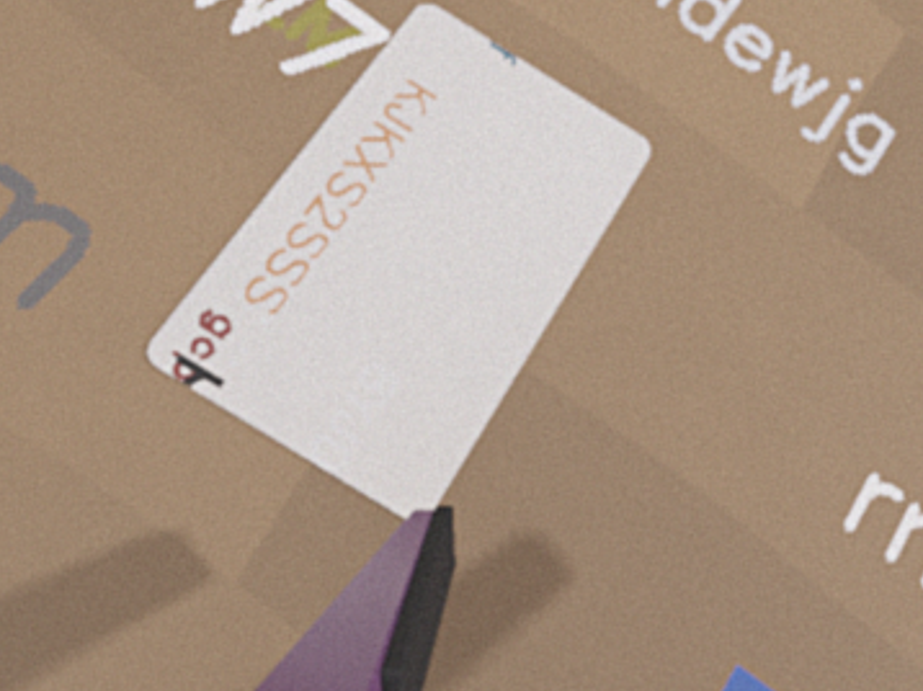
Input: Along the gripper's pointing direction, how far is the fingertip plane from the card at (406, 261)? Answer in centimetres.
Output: about 5.9 centimetres
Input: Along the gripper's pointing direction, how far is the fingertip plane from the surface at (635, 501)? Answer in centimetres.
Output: about 4.6 centimetres
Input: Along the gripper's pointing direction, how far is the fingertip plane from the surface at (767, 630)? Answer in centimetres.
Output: about 3.9 centimetres
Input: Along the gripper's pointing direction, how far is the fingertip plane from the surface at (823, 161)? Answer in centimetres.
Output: about 9.5 centimetres
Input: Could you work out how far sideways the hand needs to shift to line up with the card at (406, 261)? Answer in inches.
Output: left 2.0 inches
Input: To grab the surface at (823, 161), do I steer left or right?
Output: right
